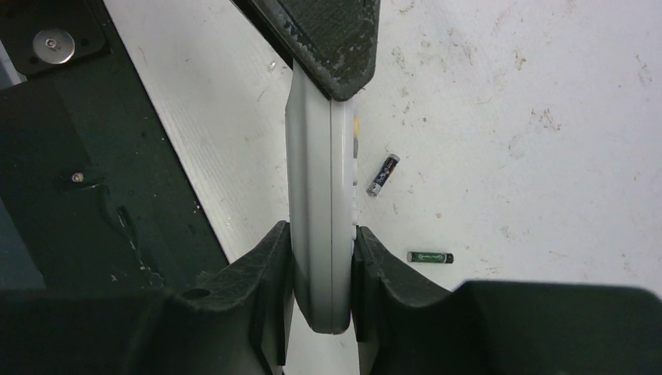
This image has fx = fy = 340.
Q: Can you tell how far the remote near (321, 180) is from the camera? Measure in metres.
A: 0.101 m
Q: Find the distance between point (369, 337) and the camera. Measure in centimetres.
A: 7.5 cm
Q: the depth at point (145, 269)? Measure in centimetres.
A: 28.1 cm
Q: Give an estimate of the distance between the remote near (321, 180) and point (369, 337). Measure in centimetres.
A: 4.5 cm
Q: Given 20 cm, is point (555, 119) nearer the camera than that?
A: no
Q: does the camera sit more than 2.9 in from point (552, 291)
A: no
